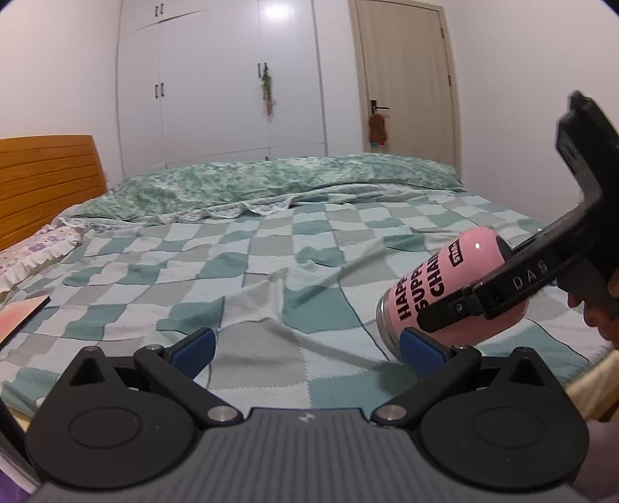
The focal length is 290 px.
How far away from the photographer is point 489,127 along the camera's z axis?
189.8 cm

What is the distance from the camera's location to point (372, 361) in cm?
27.3

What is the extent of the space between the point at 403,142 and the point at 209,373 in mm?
2448

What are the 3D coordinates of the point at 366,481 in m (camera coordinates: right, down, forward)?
(0.011, 0.043, 0.043)

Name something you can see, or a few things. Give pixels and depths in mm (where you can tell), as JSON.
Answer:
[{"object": "blanket", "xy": [271, 271]}, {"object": "cup", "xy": [445, 286], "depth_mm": 181}]

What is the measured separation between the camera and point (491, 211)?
77.7 centimetres

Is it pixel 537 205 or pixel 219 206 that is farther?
pixel 537 205

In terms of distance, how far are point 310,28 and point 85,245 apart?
229.5 cm

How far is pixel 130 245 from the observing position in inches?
29.81

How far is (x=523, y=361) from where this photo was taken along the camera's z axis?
0.245 ft

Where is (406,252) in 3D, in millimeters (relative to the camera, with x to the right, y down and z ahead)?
(192, -13, 574)

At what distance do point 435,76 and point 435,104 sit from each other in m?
0.279

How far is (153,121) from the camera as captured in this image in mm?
1987

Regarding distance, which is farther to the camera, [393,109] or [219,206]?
[393,109]

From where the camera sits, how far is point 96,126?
1630 millimetres

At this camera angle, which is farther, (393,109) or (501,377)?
(393,109)

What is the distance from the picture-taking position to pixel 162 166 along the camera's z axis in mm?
2133

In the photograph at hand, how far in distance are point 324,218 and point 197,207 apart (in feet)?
1.748
